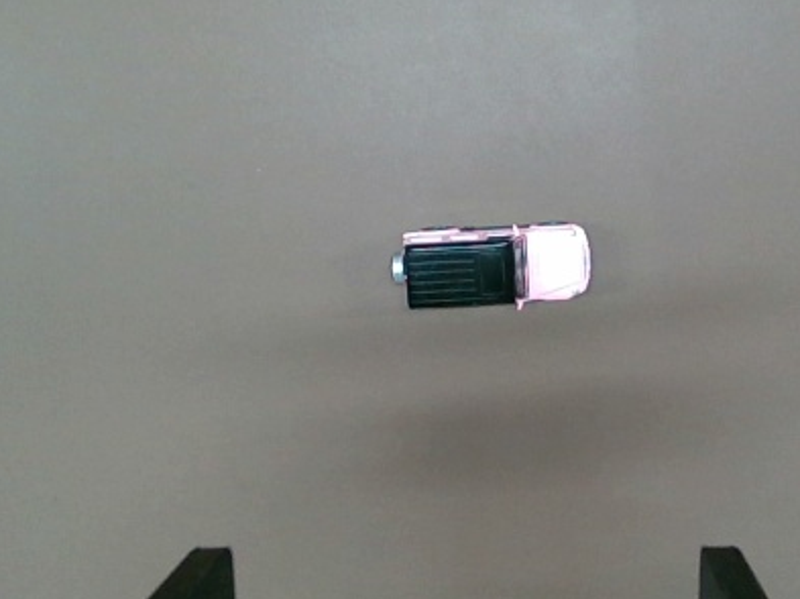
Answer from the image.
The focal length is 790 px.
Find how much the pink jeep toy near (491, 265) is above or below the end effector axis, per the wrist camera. About 2.9 cm up.
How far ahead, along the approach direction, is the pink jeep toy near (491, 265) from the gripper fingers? 34.9 cm or so.
